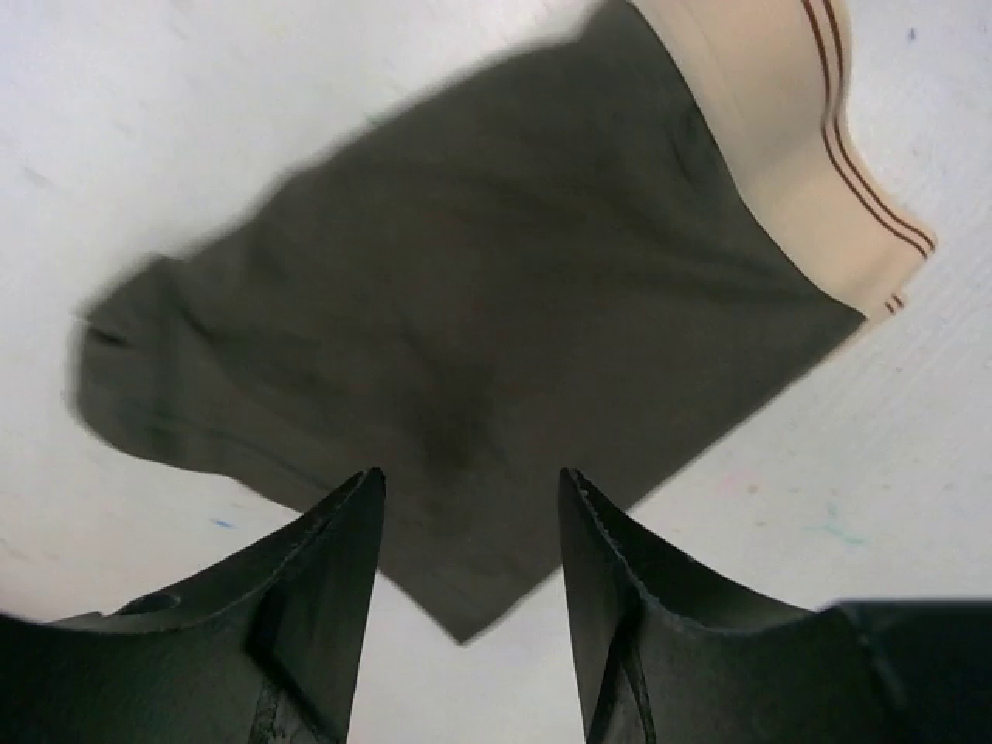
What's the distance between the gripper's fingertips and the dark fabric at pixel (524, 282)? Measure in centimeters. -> That's about 7.2 centimeters.
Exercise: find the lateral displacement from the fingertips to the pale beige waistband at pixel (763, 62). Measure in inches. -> Around 3.5 inches to the right.
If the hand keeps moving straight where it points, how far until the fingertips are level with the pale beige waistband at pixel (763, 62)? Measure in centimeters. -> That'd be 11.2 centimeters.
